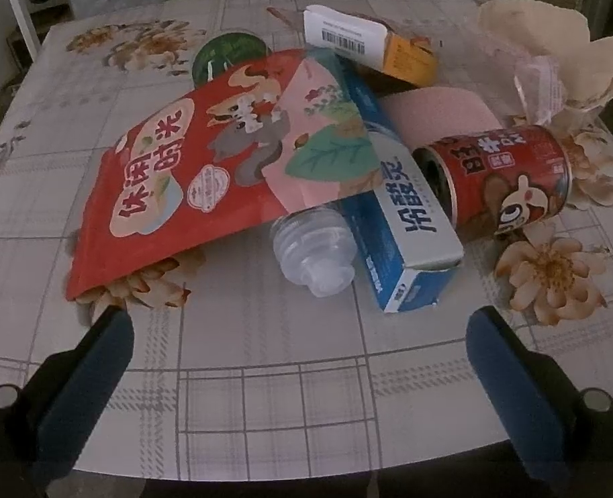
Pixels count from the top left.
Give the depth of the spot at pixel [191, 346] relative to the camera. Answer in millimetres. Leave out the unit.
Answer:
217
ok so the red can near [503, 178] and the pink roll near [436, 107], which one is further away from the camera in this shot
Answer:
pink roll
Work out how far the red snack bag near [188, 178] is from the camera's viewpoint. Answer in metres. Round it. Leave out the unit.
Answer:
0.22
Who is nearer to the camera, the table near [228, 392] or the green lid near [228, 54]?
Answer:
table
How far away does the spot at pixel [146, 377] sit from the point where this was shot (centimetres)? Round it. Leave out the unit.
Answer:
21
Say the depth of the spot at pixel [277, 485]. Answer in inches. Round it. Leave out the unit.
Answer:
8
